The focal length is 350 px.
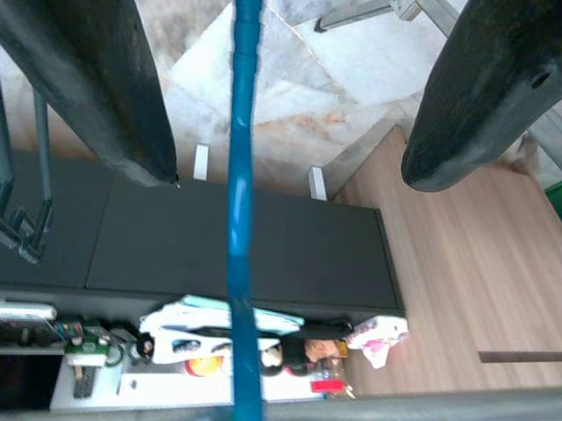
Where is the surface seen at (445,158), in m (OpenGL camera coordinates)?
(0.037, 0.014, -0.080)

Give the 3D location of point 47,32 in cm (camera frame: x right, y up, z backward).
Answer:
(-4.1, 3.2, -6.0)

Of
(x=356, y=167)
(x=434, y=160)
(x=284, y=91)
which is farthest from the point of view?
(x=356, y=167)

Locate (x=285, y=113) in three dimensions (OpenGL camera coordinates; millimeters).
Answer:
(12, 317, -1062)

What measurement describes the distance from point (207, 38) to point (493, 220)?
93.3 cm

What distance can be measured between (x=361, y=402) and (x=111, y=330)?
89.7 centimetres

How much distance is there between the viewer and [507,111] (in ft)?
0.212

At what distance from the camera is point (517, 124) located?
6.8 cm

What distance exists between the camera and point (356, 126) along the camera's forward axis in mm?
1113

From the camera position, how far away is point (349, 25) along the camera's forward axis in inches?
32.99

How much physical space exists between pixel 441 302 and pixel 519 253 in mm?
325

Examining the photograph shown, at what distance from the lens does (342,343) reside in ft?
3.501

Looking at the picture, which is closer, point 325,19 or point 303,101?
point 325,19

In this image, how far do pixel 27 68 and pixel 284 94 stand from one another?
995 millimetres

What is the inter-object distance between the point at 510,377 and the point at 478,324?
11.4 cm

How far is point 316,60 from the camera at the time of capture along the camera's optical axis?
91.5 centimetres

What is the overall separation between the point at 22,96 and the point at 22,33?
1.150 m

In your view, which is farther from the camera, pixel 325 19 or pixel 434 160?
pixel 325 19

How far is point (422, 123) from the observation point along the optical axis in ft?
0.281

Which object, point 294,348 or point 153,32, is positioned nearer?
point 153,32

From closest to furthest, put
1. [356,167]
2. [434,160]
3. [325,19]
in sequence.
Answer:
[434,160]
[325,19]
[356,167]

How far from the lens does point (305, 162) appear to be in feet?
4.104

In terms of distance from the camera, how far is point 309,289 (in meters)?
0.873
